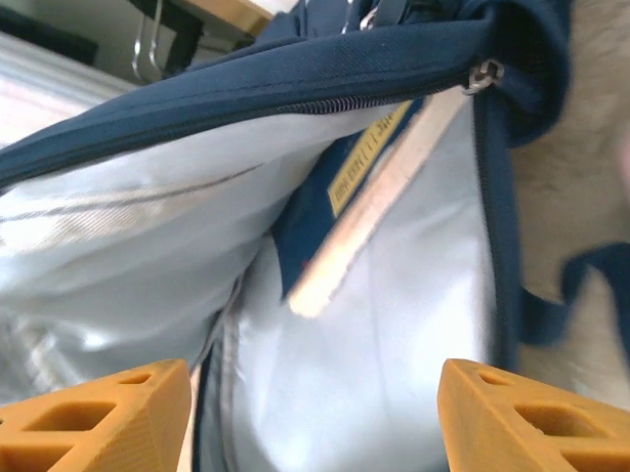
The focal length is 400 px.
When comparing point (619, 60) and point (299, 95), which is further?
point (619, 60)

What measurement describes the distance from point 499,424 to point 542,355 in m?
0.15

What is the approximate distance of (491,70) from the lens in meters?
0.15

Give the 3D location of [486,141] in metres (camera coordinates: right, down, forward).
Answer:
(0.069, -0.038, 0.161)

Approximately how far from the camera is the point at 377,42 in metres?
0.13

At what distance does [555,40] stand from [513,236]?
73 mm

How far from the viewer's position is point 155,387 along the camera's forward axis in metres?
0.08

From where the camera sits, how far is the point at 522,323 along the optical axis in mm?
198

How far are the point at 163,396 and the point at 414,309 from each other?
0.489ft

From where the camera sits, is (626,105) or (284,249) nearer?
(626,105)

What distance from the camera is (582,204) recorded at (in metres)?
0.19

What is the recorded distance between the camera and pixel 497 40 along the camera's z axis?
14.3 centimetres

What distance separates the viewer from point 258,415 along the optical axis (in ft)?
1.04

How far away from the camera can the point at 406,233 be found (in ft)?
0.71

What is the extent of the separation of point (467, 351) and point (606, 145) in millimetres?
117

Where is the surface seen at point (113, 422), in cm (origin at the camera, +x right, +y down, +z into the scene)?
(-3.3, 3.0, 6.5)

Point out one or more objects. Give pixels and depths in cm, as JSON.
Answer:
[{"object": "bag", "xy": [350, 174], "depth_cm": 23.7}]

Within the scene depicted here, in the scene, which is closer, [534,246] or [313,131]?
[313,131]
